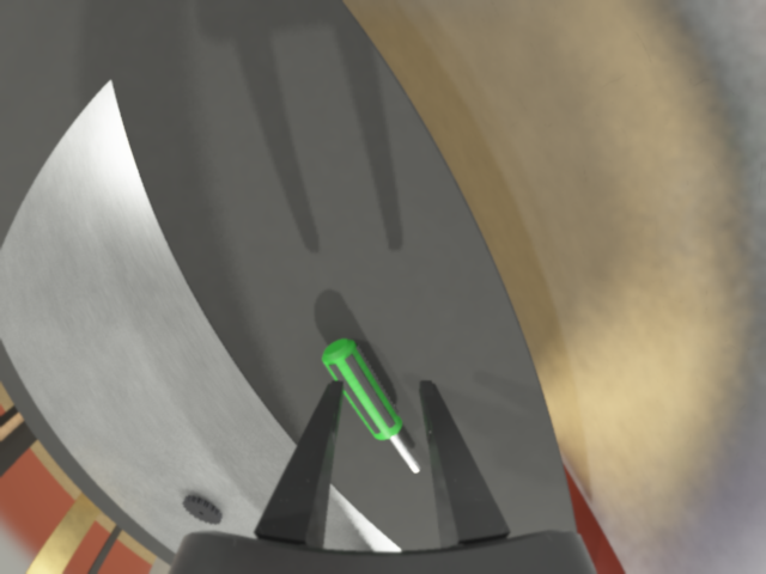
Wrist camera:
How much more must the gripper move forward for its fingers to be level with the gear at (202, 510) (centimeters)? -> 2 centimeters
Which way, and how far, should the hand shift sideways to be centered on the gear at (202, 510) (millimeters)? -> 193 millimeters to the left
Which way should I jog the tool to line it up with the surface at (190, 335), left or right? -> left
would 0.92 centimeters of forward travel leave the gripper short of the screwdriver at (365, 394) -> yes
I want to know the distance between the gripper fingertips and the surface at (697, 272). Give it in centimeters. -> 24 centimeters
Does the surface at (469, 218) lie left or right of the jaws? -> right
